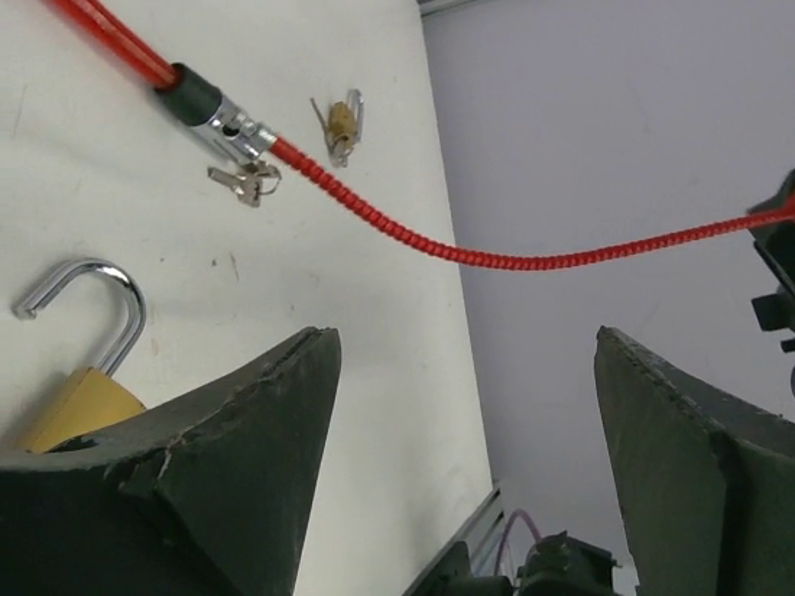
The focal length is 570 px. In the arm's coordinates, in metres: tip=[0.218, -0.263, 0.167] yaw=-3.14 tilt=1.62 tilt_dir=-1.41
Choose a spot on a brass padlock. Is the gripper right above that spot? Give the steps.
Brass padlock: at (91, 401)
Spot straight below the gripper: (10, 421)
Error right in the picture: about 0.010 m
Error up in the picture: about 0.012 m
Picture right, in the arm's axes = (cos(yaw), sin(yaw)) = (cos(-3.14), sin(-3.14)) = (-1.000, -0.002)
Picture up, in the arm's axes = (-sin(yaw), cos(yaw)) = (0.002, -1.000)
Move = error right * picture right + error up * picture up = 0.010 * (-1.000, -0.002) + 0.012 * (0.002, -1.000) = (-0.010, -0.012) m
Target = tip + move = (0.218, -0.263) + (-0.010, -0.012) = (0.208, -0.275) m
Length of the move = sqrt((-0.010)^2 + (-0.012)^2) = 0.016 m
Lined up (within 0.02 m)? 0.016 < 0.02, so yes
